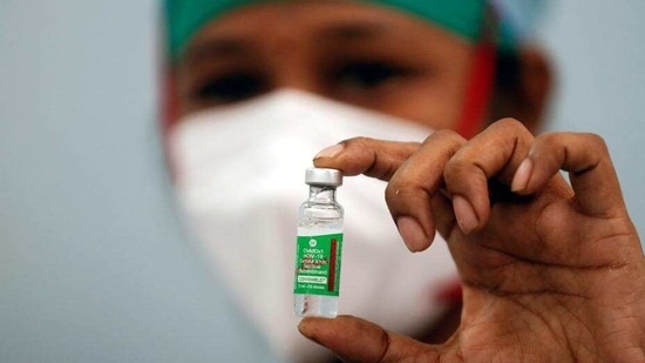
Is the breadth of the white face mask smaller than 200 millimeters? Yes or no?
Yes.
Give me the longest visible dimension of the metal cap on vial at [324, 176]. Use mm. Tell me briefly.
Estimated 13 millimeters.
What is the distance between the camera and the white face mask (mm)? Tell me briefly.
547 millimeters from the camera.
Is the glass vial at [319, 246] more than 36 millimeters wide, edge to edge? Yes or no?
No.
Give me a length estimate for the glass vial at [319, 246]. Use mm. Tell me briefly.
Estimated 51 millimeters.
